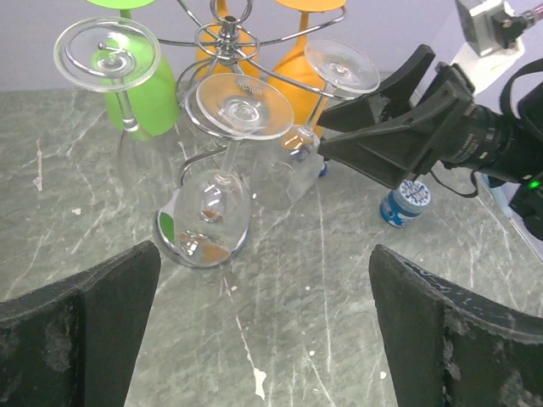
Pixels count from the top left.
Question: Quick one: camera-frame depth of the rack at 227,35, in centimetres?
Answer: It's about 31.4 cm away.

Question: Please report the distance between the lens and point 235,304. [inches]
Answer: 20.4 in, roughly.

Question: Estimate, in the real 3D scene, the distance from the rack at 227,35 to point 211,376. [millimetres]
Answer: Best guess: 394 mm.

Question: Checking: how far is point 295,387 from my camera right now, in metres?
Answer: 0.476 m, roughly.

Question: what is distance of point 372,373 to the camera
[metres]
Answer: 0.506 m or so.

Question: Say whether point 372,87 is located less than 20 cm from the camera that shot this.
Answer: Nope

